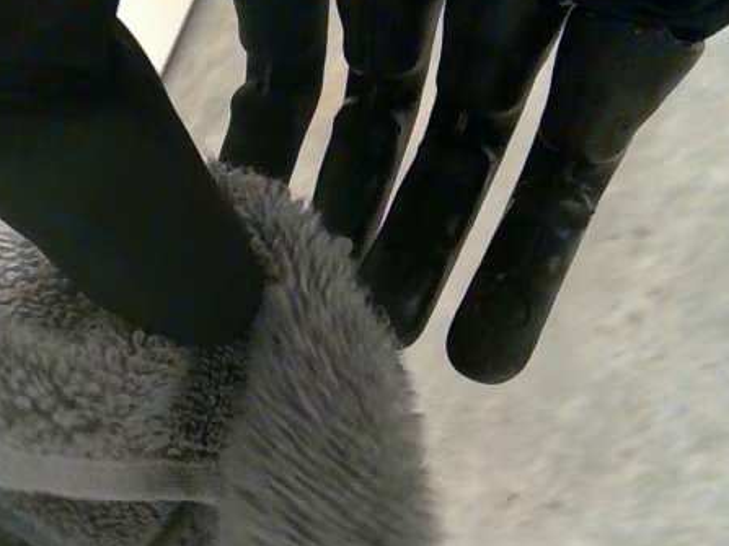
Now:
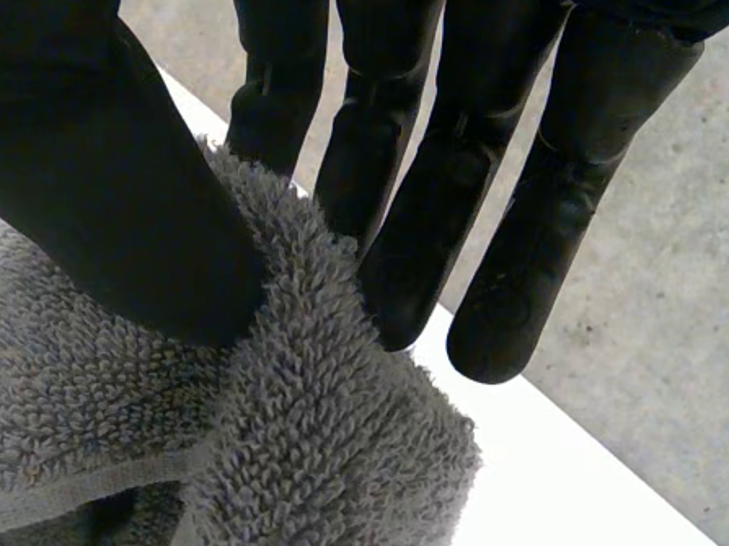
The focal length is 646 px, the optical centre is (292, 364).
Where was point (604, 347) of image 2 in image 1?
out of view
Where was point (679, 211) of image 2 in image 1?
[641, 513]
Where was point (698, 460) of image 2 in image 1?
out of view
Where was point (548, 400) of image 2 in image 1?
out of view
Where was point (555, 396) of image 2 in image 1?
out of view
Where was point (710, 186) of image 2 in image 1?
[664, 489]
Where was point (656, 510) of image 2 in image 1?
out of view
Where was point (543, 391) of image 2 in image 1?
out of view
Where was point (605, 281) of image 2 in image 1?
out of view
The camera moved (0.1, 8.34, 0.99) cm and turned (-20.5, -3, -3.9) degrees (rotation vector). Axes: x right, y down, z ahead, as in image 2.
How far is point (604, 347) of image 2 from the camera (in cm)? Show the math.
Match in image 1: out of view, so can't triangulate
Depth by eye ≈ 60.5 cm
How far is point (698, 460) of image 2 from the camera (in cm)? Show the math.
Match in image 1: out of view, so can't triangulate
Depth by eye ≈ 57.9 cm
